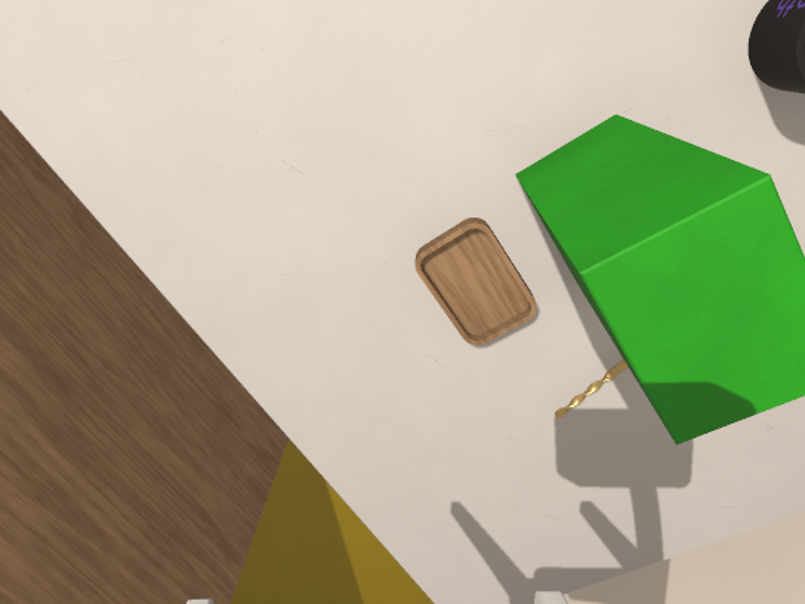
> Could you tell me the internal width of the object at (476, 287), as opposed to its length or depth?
4cm
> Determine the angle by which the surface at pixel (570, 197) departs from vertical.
0°
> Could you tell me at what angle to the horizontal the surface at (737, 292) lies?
0°
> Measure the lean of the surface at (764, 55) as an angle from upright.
0°
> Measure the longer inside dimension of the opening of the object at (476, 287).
6cm
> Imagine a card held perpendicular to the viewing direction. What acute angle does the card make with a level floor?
25°
